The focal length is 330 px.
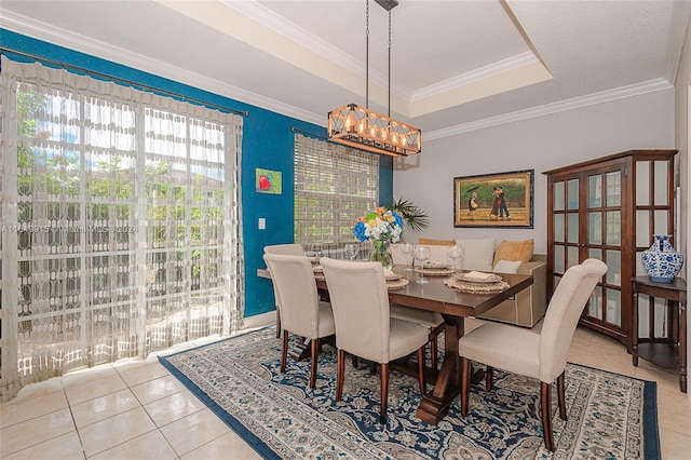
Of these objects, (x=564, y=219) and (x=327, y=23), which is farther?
(x=564, y=219)

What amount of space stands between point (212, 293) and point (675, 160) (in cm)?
456

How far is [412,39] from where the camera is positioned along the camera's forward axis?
3.20m

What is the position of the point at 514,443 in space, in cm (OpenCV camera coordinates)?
(90, 113, 176)

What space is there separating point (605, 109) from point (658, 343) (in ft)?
8.23

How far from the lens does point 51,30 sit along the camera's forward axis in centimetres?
248

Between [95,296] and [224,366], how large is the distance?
118 cm

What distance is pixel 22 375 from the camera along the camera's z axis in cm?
237

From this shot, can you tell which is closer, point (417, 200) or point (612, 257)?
point (612, 257)

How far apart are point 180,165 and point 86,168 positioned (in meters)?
0.73

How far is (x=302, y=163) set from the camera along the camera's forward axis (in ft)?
14.4

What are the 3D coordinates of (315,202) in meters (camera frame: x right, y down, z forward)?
(-0.41, -0.38, 4.54)

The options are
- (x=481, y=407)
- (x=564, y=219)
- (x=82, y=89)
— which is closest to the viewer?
(x=481, y=407)

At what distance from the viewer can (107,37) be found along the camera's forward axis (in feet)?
8.58

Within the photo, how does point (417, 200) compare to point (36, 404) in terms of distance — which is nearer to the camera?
point (36, 404)

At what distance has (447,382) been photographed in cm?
207

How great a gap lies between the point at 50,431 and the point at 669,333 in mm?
4588

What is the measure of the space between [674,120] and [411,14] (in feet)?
9.43

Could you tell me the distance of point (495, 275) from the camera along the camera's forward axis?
2316 millimetres

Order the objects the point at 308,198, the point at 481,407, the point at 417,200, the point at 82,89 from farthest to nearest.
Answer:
the point at 417,200 → the point at 308,198 → the point at 82,89 → the point at 481,407

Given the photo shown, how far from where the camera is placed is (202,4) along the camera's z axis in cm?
242

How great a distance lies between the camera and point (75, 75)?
257cm

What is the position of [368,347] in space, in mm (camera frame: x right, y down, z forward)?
(141, 709, 2008)
